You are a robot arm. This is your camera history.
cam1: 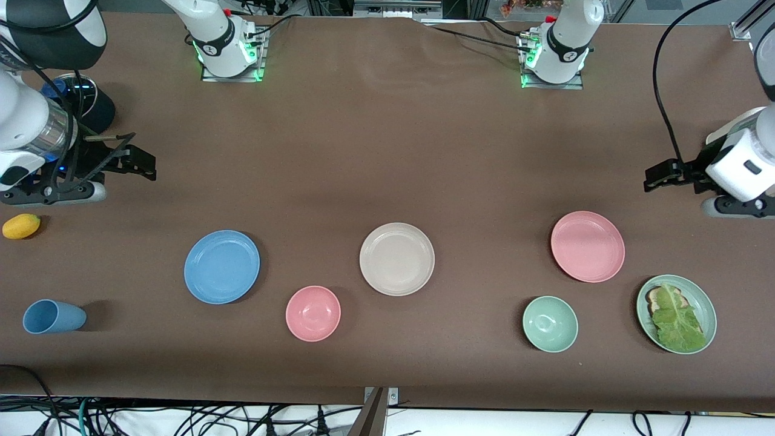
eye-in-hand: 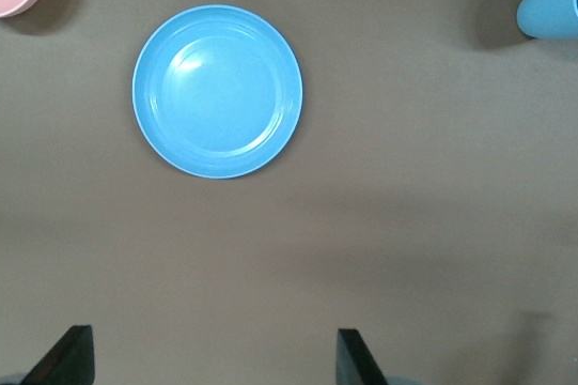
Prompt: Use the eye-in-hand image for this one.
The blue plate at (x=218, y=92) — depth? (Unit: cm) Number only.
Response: 50

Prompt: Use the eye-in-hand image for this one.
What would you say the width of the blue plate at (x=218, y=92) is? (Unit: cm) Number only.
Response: 20

